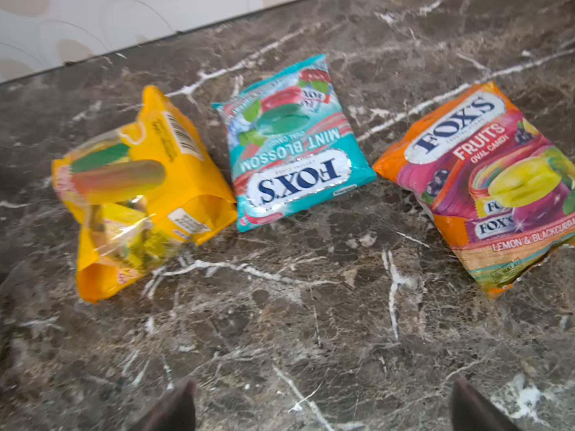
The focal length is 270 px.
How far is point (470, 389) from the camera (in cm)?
8.7
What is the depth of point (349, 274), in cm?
24.6
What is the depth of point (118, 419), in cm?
24.6
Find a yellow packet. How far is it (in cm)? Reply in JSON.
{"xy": [144, 191], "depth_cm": 22.7}
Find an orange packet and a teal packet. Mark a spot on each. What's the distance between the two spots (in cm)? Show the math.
Orange packet: at (500, 181), depth ≈ 20.5 cm
Teal packet: at (290, 149), depth ≈ 25.2 cm
Gap in the image plane ≈ 16.6 cm
Depth gap = 25.2 - 20.5 = 4.7 cm
Straight-line distance = √(gap in the image plane² + depth gap²) = √(16.6² + 4.7²) = 17.3 cm
